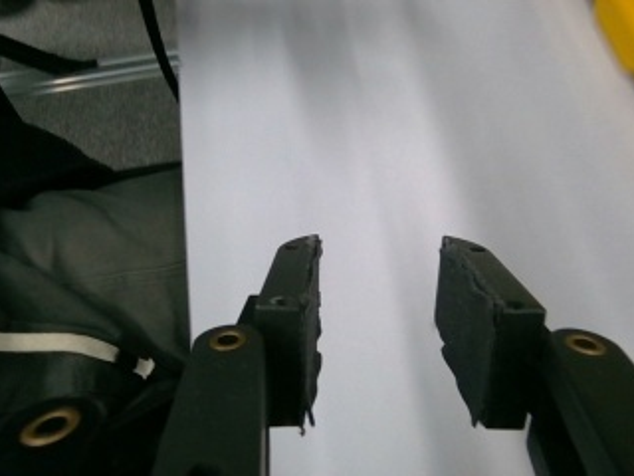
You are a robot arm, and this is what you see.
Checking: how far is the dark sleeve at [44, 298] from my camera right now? 325 mm.
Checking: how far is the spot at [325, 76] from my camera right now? 292 mm.
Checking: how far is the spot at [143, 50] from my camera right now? 1218 mm.
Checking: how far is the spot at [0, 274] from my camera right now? 321 mm.
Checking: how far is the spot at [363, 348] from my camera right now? 218 mm.
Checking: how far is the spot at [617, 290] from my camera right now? 214 mm.
